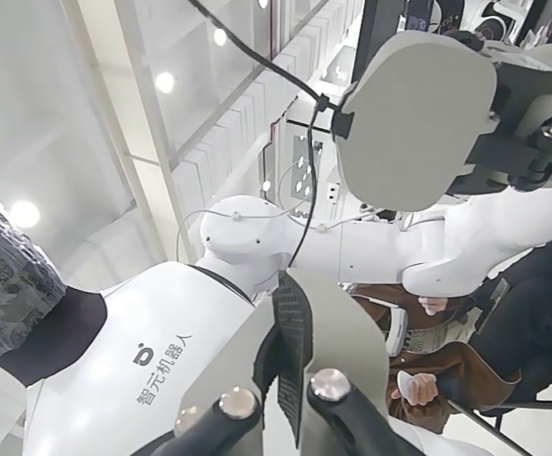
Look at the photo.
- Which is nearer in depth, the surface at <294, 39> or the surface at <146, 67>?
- the surface at <146, 67>
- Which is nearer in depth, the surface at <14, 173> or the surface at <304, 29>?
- the surface at <14, 173>
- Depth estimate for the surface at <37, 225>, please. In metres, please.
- approx. 2.86 meters
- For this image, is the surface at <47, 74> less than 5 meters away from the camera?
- yes
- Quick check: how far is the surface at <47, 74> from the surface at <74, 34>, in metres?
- approx. 0.33 meters
